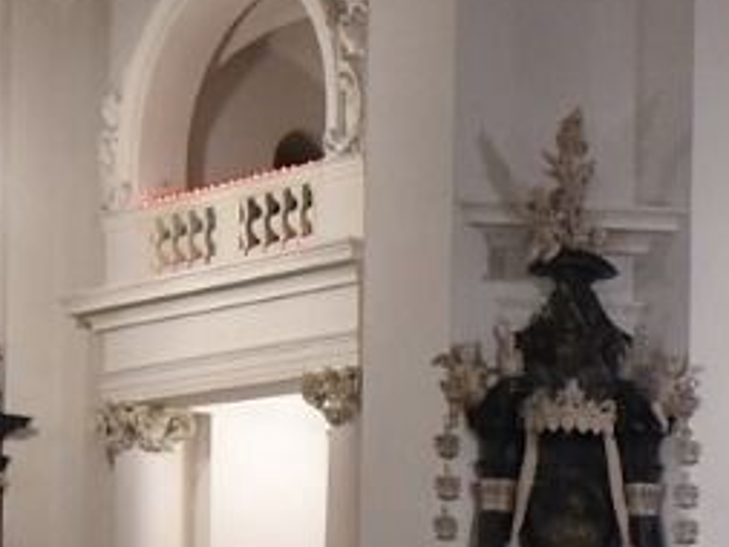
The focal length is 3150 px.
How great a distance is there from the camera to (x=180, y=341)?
17.1 metres

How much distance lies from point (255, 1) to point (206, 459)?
9.24 ft

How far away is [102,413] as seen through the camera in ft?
58.3

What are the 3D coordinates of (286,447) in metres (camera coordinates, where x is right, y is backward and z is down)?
(-0.44, -19.84, 1.07)

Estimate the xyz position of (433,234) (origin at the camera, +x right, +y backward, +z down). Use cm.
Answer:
(34, -1485, -18)

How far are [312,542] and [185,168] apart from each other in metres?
2.76

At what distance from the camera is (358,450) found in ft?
50.7

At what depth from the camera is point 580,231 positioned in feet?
47.3

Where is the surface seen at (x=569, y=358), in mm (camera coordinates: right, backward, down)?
(914, -14150, 376)

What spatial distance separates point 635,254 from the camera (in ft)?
49.1

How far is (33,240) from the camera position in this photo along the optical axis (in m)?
17.9

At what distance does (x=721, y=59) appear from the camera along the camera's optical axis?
15076 mm

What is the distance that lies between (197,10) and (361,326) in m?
2.60

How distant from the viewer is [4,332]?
17755mm

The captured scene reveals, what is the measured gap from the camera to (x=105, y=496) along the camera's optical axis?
17762mm
